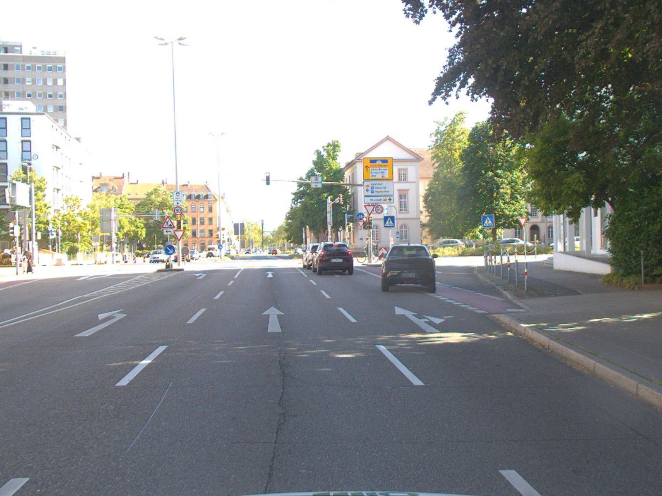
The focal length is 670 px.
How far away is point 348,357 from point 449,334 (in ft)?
9.53

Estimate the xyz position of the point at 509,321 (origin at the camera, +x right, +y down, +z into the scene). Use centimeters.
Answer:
(353, 140, 1324)

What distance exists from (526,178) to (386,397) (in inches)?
593

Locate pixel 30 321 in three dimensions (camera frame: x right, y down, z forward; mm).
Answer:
(-6430, 1511, 14305)

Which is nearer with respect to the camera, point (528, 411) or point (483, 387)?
point (528, 411)

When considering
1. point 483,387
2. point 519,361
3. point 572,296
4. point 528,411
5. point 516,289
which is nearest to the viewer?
point 528,411

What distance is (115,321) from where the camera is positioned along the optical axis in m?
13.9

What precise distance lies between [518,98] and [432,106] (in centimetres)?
167

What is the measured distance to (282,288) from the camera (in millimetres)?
23374

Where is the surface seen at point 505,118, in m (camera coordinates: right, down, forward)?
(3.43, -2.42, 13.09)

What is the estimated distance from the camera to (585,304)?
16236mm

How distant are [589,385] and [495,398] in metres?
1.36

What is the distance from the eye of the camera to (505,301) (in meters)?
18.4

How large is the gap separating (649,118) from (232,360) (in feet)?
44.6

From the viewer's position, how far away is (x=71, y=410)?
250 inches

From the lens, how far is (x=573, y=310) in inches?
581

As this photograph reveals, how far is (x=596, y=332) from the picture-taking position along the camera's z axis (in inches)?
424

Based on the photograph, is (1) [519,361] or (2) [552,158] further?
(2) [552,158]

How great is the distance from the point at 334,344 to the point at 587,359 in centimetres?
372

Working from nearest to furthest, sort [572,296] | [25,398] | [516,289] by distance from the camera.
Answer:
[25,398]
[572,296]
[516,289]

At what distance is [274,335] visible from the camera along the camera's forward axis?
1123 cm

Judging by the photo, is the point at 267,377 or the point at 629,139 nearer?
the point at 267,377

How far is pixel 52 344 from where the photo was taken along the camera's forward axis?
10.7 metres
